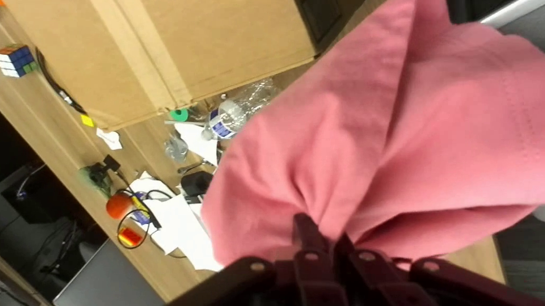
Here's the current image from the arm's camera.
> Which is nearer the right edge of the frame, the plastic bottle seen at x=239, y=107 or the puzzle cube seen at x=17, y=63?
The plastic bottle.
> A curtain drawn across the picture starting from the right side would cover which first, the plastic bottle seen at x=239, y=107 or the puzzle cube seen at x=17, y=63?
The plastic bottle.
